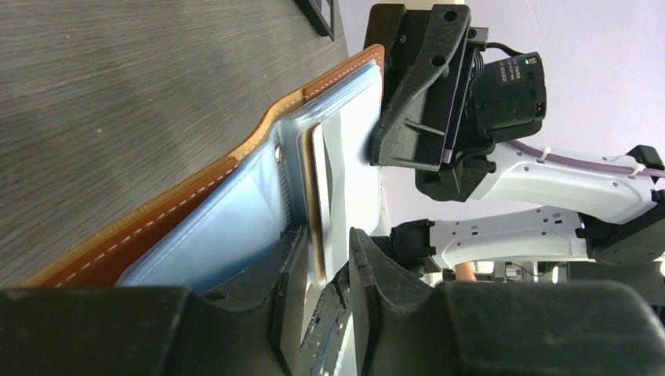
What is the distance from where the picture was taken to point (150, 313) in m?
0.032

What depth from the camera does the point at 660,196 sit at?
34.6cm

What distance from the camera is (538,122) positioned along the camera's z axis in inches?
11.38

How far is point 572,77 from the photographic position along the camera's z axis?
634 mm

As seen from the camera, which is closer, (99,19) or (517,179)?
(99,19)

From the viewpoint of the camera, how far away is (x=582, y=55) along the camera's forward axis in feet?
2.012

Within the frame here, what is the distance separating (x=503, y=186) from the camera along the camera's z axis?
352 mm

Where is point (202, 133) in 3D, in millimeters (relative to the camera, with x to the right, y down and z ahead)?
(-103, -44, 269)

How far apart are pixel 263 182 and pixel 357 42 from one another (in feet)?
2.167

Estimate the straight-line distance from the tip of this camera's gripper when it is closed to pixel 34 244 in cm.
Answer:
13.6

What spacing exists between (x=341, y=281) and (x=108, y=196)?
389 mm

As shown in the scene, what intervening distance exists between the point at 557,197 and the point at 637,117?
46.1cm

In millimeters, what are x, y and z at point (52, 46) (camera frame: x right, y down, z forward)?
(-142, -72, 169)

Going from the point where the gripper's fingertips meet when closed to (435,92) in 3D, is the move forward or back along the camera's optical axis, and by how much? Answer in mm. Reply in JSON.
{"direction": "forward", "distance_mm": 61}

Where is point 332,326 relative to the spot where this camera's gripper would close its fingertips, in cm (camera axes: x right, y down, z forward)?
(0.3, 18.0, 33.8)

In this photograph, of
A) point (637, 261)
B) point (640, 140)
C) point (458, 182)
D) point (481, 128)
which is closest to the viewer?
point (481, 128)

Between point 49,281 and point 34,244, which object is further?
point 34,244

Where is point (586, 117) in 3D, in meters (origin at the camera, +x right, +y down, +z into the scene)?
(0.500, -0.142, 0.661)

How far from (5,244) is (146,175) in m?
0.081

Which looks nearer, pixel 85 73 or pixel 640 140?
pixel 85 73

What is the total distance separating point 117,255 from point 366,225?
0.126m

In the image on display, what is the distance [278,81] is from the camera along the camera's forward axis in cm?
39.8

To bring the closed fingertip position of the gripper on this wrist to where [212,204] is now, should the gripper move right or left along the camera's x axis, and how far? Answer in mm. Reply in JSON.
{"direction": "left", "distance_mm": 28}

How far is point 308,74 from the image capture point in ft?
1.576

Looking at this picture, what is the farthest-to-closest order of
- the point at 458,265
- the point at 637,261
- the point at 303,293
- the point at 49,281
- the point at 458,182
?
the point at 458,265, the point at 637,261, the point at 458,182, the point at 303,293, the point at 49,281

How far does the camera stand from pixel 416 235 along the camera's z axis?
54.0cm

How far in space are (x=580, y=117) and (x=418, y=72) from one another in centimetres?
65.4
